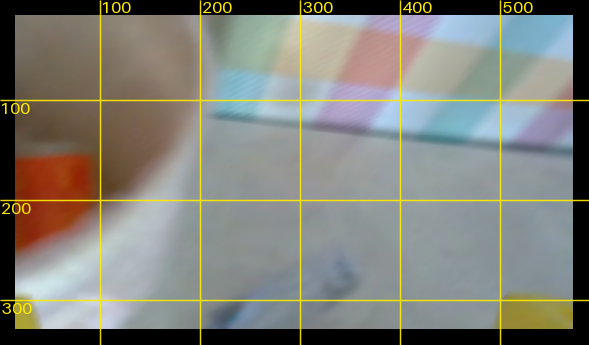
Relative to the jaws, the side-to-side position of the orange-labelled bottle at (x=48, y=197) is 145mm to the left.
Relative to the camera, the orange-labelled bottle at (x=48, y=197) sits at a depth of 307mm.
